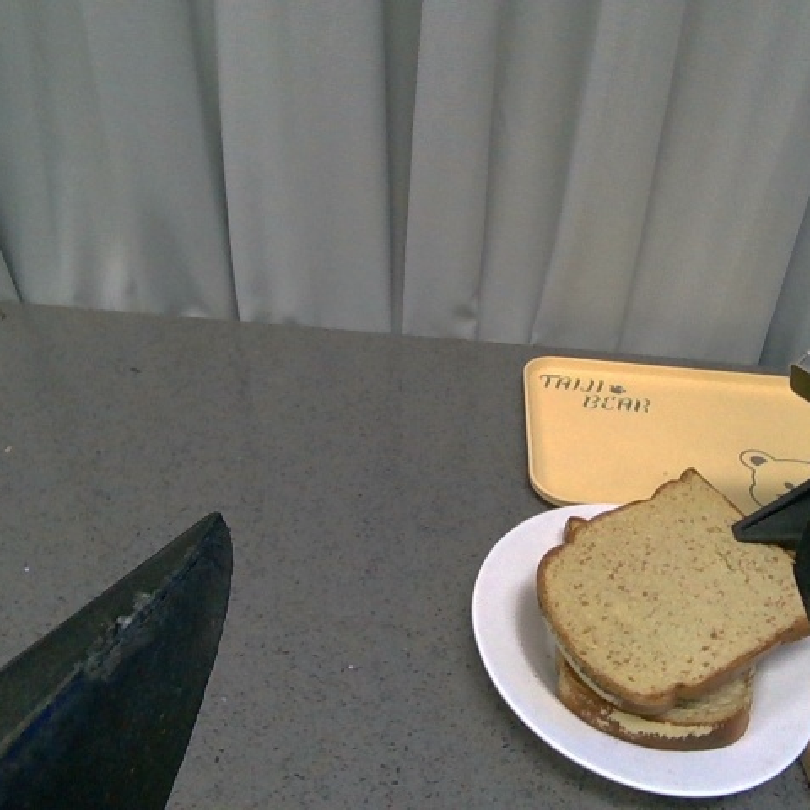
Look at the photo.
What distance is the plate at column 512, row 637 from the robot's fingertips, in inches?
12.2
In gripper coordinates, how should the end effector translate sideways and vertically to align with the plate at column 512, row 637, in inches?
1.1 to the right and 9.5 down
